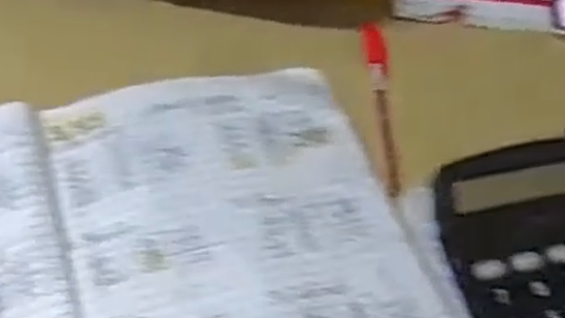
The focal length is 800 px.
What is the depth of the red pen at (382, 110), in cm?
50.7
